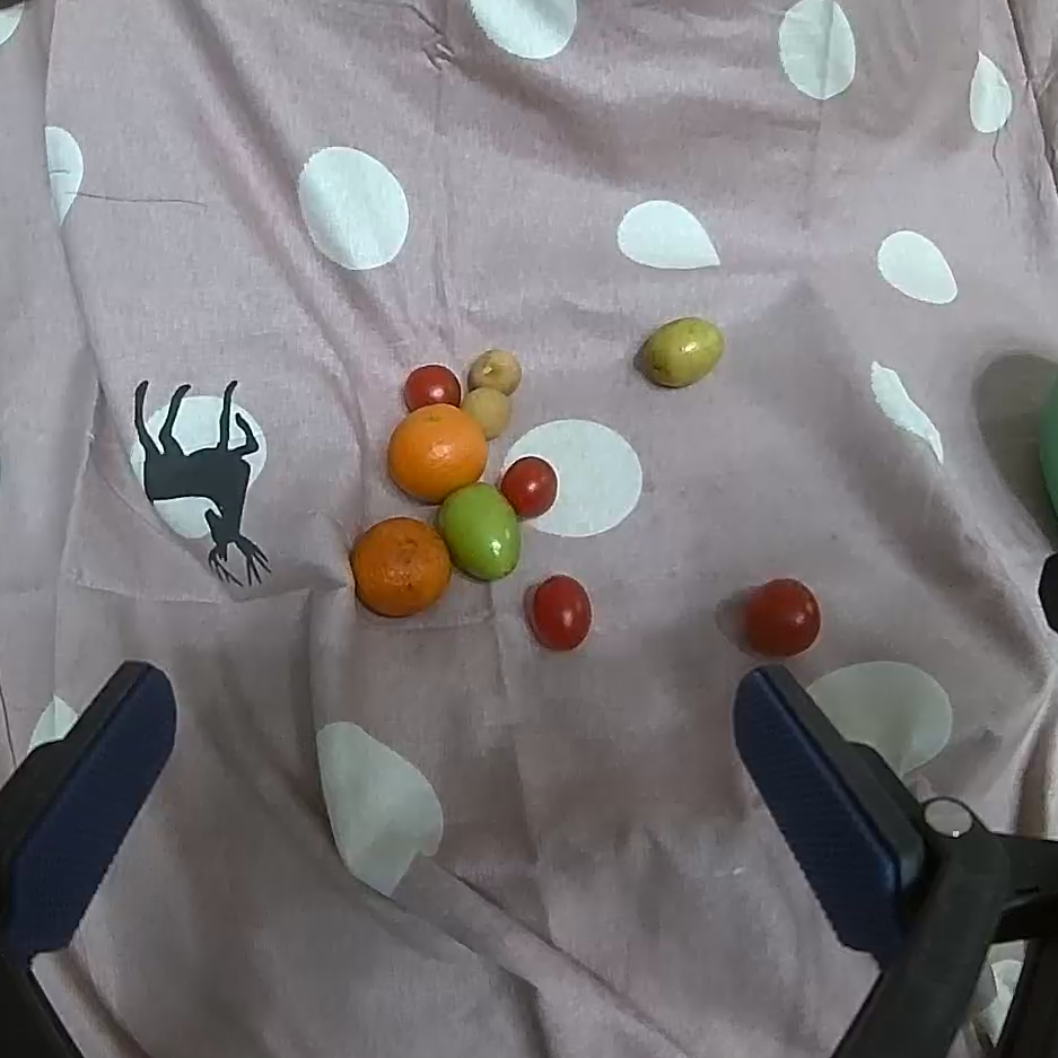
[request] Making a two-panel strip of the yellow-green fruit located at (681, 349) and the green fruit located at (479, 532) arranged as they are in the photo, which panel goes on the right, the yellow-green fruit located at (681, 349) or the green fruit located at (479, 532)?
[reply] the yellow-green fruit
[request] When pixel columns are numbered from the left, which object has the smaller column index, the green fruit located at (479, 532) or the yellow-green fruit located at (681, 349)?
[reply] the green fruit
